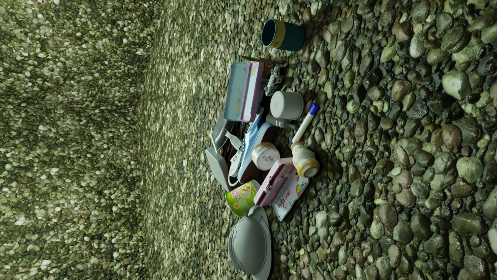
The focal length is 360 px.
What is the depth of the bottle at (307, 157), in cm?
98.0
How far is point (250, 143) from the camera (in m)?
1.175
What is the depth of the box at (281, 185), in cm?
105.5
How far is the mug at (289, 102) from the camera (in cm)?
106.9
